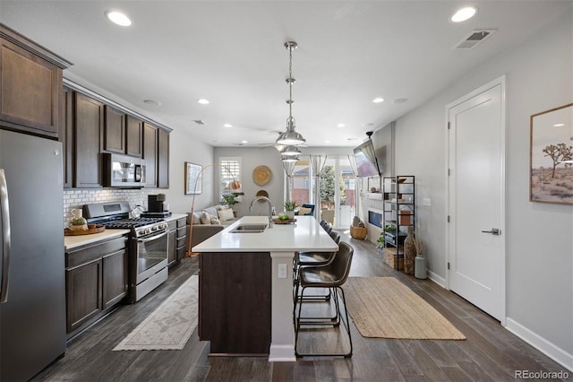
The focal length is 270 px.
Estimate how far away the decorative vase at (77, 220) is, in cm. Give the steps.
Edges: (77, 208), (77, 230)
Real span ≈ 23.5 cm
Span in the image = 230 - 208 = 22 px
Depth = focal length · real span / span in the image = 270 · 23.5 / 22 = 288.4 cm
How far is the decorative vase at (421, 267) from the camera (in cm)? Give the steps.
Edges: (420, 255), (420, 279)
Real span ≈ 36.6 cm
Span in the image = 279 - 255 = 24 px
Depth = focal length · real span / span in the image = 270 · 36.6 / 24 = 411.8 cm
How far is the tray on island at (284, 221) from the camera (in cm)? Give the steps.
Edges: (272, 220), (296, 221)
Real span ≈ 32.3 cm
Span in the image = √((296 - 272)² + (221 - 220)²) = 24 px
Depth = focal length · real span / span in the image = 270 · 32.3 / 24 = 363.4 cm
